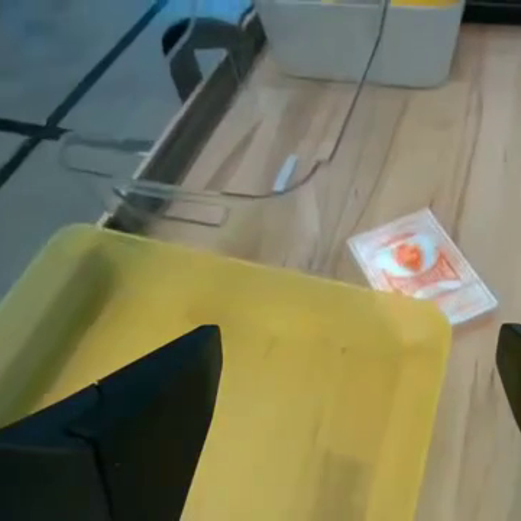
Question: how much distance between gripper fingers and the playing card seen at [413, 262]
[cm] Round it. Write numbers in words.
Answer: Twenty-one centimetres.

